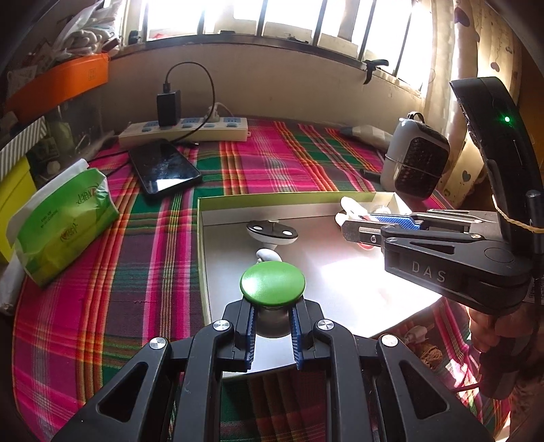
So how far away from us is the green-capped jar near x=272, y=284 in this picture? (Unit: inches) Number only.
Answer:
4.0
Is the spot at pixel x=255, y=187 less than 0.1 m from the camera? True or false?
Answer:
false
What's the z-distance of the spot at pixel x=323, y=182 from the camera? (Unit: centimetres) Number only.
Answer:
29.4
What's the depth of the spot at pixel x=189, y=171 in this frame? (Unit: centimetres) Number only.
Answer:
24.9
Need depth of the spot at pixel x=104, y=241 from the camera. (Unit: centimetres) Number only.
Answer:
16.6
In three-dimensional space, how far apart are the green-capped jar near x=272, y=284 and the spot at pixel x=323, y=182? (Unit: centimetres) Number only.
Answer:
22.9
